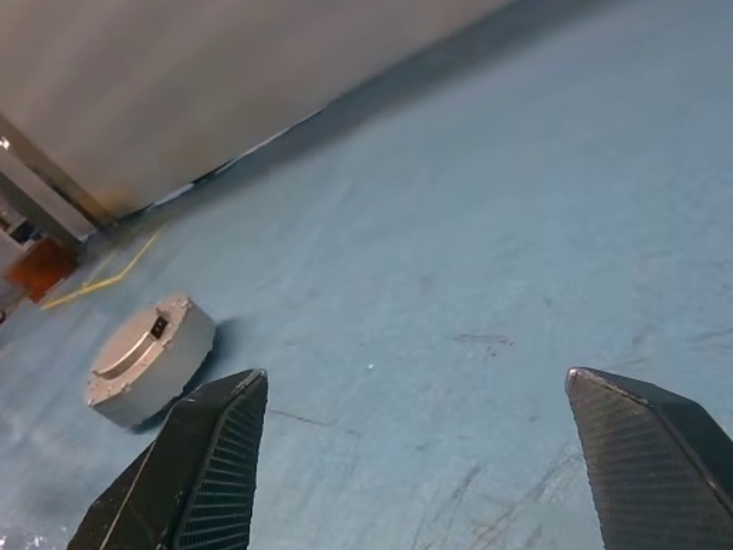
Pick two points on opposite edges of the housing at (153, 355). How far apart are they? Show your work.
Physical size ≈ 8.7 cm
Edges: (101, 413), (199, 306)
Size in pixels = √((199 − 101)² + (413 − 306)²) = 145 px
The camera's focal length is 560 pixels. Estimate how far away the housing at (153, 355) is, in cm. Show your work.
Depth = focal length × physical size / size in pixels = 560 × 8.7 / 145 = 33.6 cm
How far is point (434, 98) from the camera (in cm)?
44.4
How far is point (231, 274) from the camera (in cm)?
45.5
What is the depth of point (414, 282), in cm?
28.3
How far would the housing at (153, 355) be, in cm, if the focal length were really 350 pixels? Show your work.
Depth = focal length × physical size / size in pixels = 350 × 8.7 / 145 = 21.0 cm
